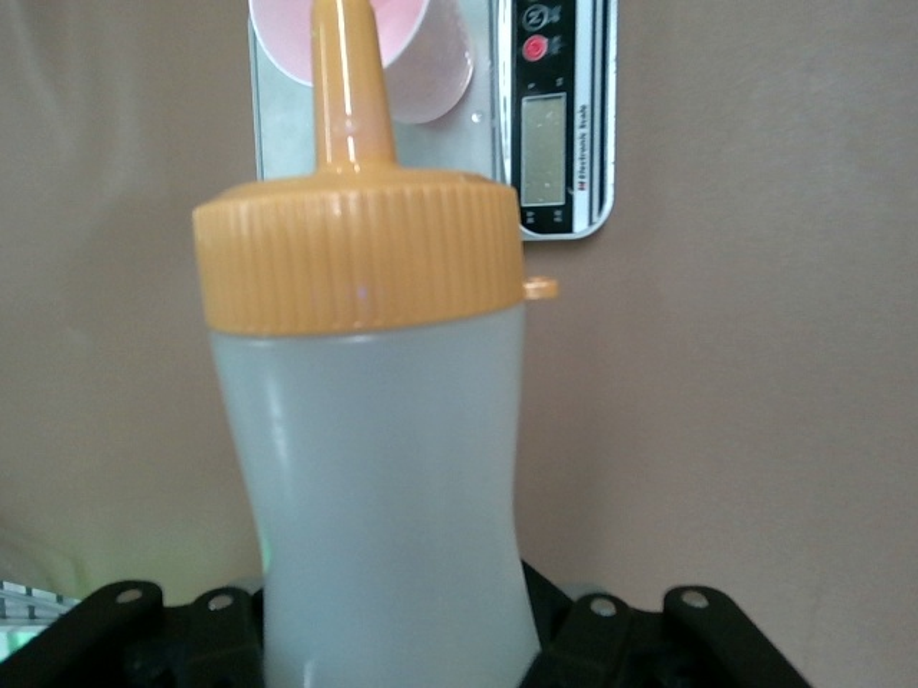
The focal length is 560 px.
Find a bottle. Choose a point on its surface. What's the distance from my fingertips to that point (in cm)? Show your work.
Where the fingertips would meet: pixel (426, 548), depth ≈ 16.4 cm
Bottle: pixel (362, 283), depth ≈ 8.9 cm
Forward = object depth − fingertip depth = 8.9 − 16.4 = -7.5 cm
Right of the fingertips ≈ -0.5 cm
Down from the fingertips ≈ -7.0 cm
Total distance = √(forward² + right² + down²) = √((-7.5)² + (-0.5)² + (-7.0)²) = 10.3 cm
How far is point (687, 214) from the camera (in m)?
0.278
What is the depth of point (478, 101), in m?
0.272
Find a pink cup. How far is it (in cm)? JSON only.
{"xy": [425, 46], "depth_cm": 20.4}
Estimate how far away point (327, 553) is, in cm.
10.4
